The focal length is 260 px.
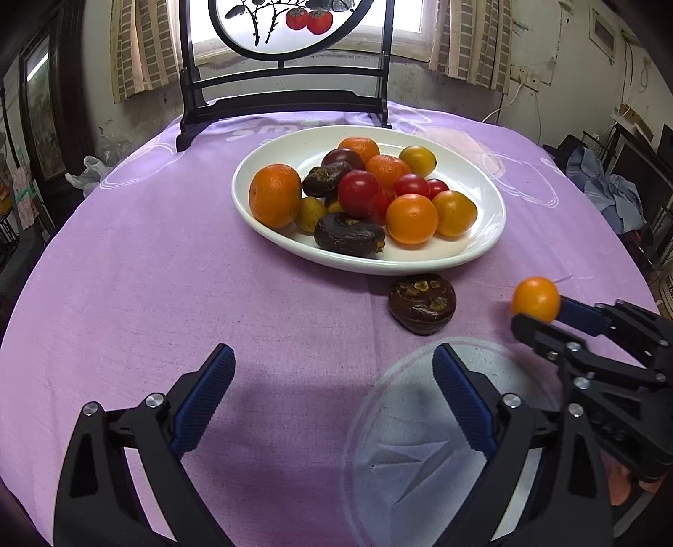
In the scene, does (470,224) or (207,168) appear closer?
(470,224)

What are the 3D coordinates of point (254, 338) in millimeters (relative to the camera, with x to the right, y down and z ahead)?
(-47, 37, 147)

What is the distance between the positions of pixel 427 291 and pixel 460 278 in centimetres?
5.4

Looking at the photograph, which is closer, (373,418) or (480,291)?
(373,418)

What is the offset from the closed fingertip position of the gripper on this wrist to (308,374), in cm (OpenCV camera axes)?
(-1.3, 1.9, 0.5)

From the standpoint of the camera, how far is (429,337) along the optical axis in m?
0.151

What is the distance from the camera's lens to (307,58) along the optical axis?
73.0 centimetres

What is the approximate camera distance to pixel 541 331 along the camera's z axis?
0.108m

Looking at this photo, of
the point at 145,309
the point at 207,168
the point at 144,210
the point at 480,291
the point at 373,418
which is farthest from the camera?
the point at 207,168

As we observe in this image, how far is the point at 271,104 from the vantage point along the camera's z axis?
1.213 ft

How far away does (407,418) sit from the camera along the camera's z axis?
0.121 m

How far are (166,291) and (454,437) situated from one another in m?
0.212

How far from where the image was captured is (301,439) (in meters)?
0.113

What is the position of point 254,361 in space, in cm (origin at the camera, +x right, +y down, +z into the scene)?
(-4.5, 4.8, 13.8)

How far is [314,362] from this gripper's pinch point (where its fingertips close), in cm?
1.9

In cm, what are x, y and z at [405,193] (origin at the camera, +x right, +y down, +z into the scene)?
(5.8, -6.7, 19.4)

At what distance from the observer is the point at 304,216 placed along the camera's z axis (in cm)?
18.2

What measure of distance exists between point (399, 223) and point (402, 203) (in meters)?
0.015

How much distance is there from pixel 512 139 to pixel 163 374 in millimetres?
697

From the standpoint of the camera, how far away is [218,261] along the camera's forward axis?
0.603ft

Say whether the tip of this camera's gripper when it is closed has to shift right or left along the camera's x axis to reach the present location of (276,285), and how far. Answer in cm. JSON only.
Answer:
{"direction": "left", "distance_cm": 3.8}

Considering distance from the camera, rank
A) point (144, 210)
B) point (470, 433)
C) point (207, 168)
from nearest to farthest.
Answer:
point (470, 433) < point (144, 210) < point (207, 168)

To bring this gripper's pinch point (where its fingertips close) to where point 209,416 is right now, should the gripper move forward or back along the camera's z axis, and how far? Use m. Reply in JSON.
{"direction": "back", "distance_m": 0.049}

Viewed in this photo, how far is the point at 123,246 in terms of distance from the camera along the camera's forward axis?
0.190 m

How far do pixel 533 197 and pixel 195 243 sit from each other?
41.7 cm

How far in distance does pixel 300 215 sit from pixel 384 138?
200mm

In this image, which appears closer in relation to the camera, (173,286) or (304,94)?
(173,286)
